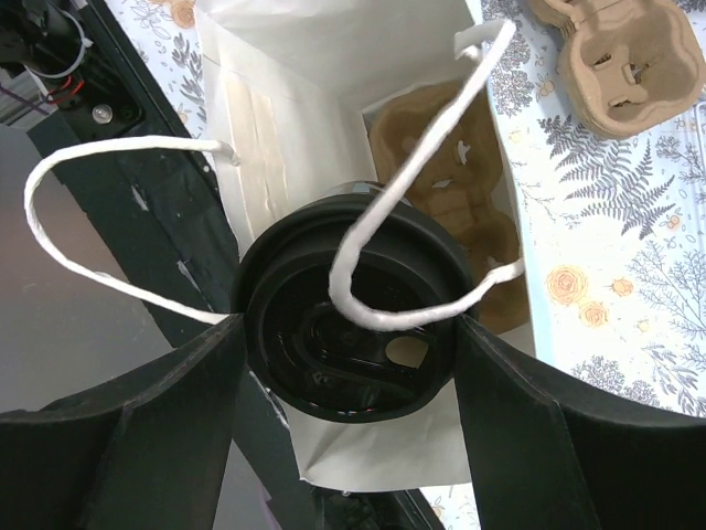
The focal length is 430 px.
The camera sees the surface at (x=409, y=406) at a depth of 0.15 m.
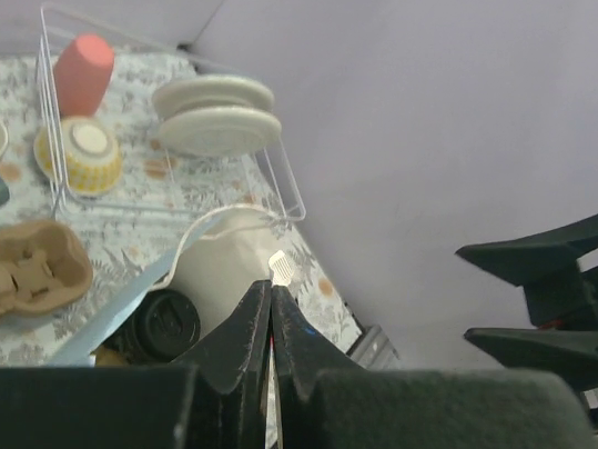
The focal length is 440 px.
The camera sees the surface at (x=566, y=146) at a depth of 0.68 m.
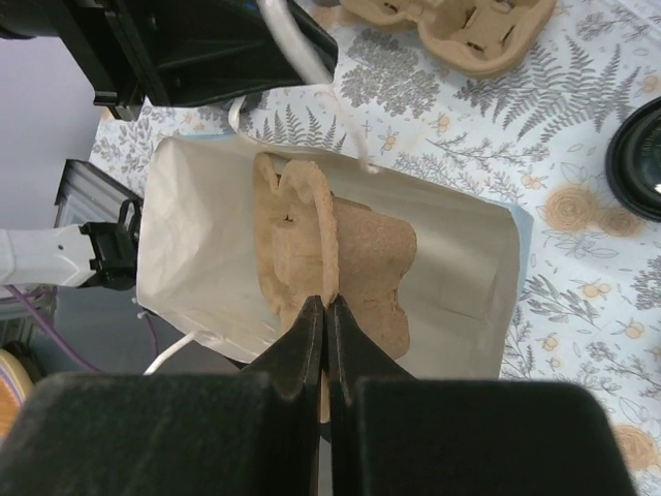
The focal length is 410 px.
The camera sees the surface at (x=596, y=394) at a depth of 0.37 m.
